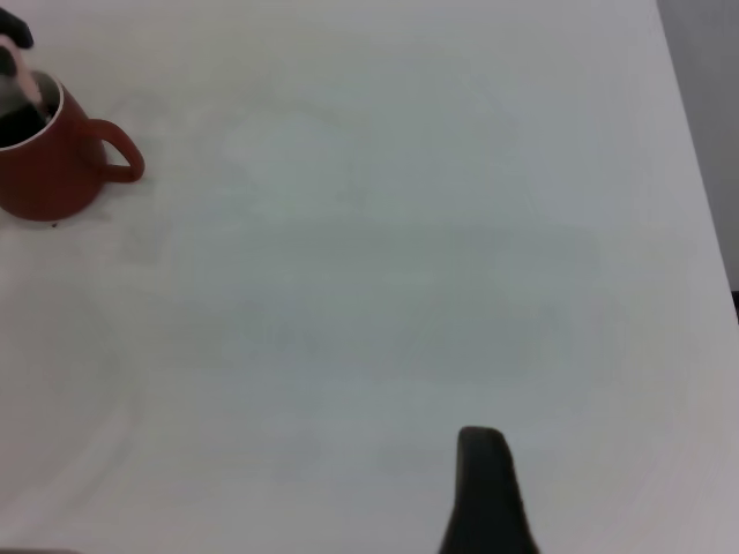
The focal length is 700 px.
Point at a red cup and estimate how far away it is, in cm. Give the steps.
Location: (46, 173)
Edges: (72, 96), (72, 215)
Size in the image = 215 - 96 = 119 px
True size: about 9.4 cm
Depth = focal length * true size / size in the image = 700 * 9.4 / 119 = 55.3 cm
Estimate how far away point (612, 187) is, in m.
0.587
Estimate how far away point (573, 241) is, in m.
0.560
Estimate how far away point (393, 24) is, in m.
0.681
